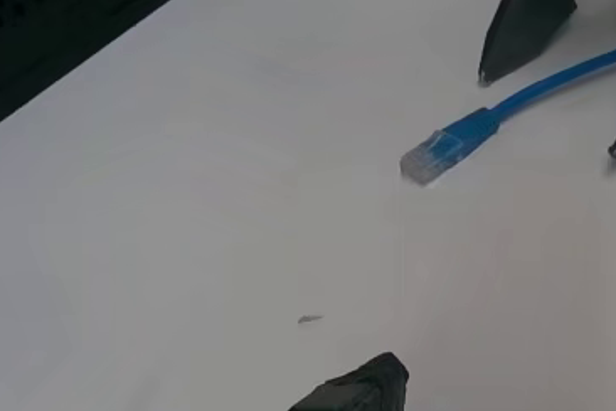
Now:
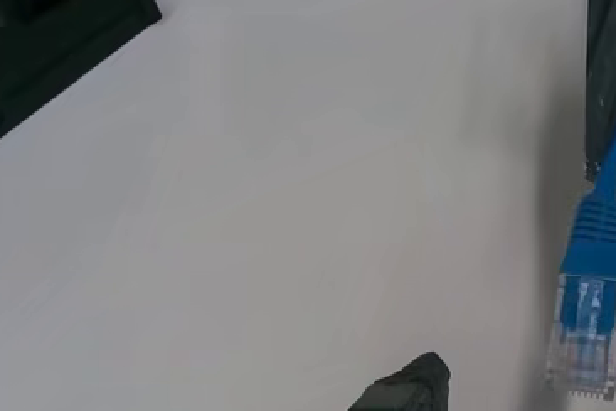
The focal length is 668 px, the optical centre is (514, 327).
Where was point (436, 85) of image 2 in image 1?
[445, 33]
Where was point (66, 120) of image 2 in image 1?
[138, 47]
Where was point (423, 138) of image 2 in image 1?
[426, 77]
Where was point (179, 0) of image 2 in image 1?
out of view
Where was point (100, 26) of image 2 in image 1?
out of view
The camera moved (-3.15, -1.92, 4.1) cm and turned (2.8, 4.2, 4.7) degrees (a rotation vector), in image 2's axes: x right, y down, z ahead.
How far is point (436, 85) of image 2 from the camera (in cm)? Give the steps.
Same point in image 1: (445, 33)
Lens distortion: small
With the camera's turn undone = (445, 33) rotated by (-2.8, -4.2, -4.7) degrees = (375, 77)
Parallax in x = 375 − 436 = -61 px
Pixels from centre = 375 − 514 = -139 px
Depth = (focal length × move right − pixels from centre × move ahead) / parallax = (668 × (-3.15) − (-139) × 4.1) / (-61) = (-2104.2 − (-569.9)) / (-61) = -1534.3 / (-61) = 25.2 cm
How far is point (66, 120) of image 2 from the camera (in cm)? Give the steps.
Same point in image 1: (138, 47)
Lens distortion: too large to triangulate
Depth by eye ≈ 24.6 cm
